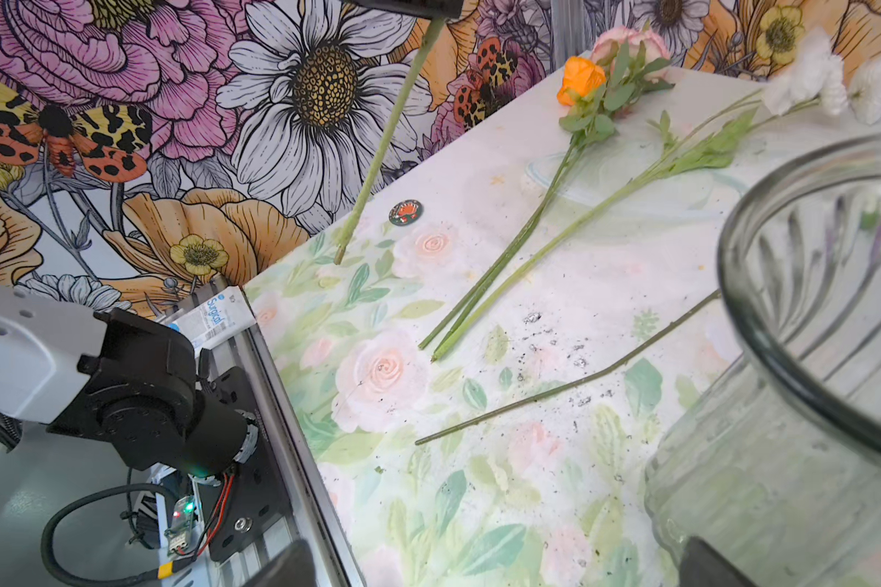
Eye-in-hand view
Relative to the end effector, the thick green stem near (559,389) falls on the right.
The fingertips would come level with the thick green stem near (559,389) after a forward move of 21.0 centimeters.
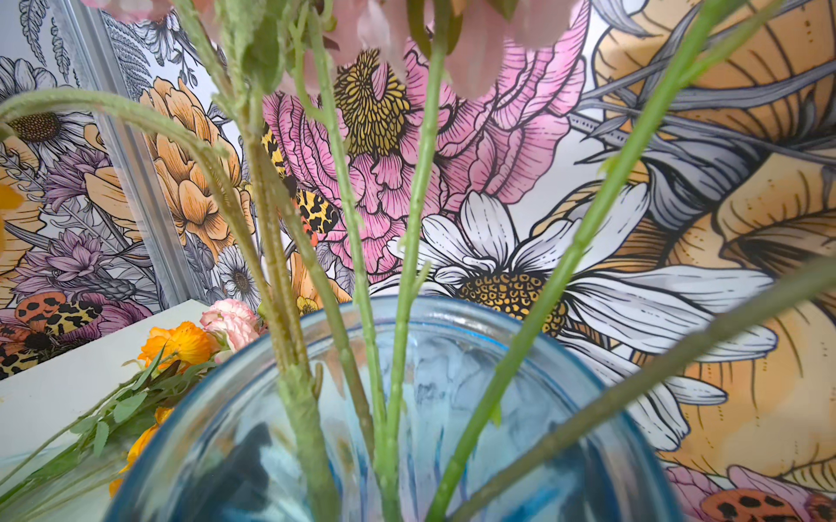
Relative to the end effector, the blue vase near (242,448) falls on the left.
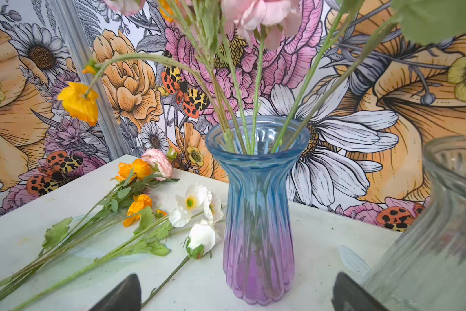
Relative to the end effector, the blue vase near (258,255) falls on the right.
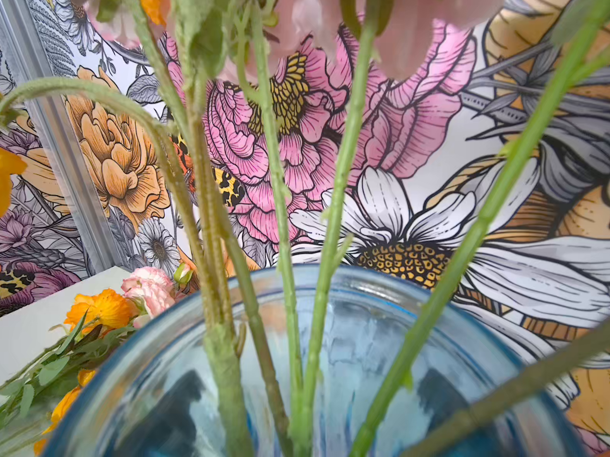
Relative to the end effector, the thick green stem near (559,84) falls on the right.
